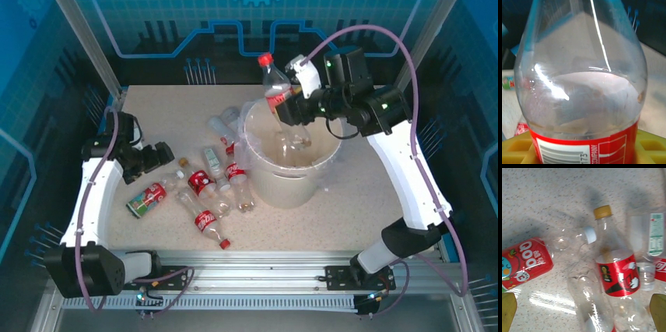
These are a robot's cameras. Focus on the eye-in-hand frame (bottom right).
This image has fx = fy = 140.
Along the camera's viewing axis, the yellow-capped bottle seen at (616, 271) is twenty-three centimetres out.
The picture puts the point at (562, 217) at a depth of twenty-six centimetres.
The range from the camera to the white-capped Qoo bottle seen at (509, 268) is nineteen centimetres.
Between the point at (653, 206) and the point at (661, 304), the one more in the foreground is the point at (661, 304).
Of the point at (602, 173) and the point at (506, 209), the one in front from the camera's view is the point at (506, 209).
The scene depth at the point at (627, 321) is twenty-seven centimetres.
